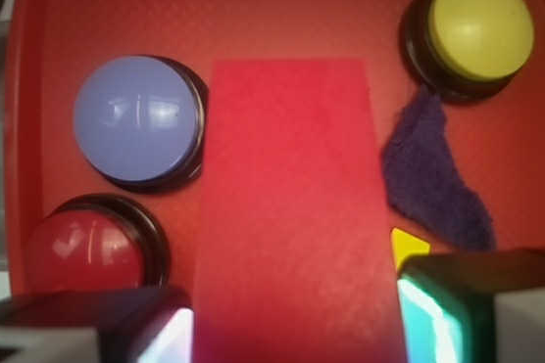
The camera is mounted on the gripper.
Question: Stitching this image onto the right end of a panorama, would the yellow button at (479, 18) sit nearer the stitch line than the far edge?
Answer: no

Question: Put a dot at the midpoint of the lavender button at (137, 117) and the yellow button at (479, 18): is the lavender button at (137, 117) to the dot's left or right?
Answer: left

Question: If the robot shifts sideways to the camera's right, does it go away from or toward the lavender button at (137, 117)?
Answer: away from

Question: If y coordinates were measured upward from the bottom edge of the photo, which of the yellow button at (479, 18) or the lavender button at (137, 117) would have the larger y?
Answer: the yellow button

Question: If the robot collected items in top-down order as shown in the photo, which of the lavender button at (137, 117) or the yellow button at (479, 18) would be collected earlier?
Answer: the yellow button

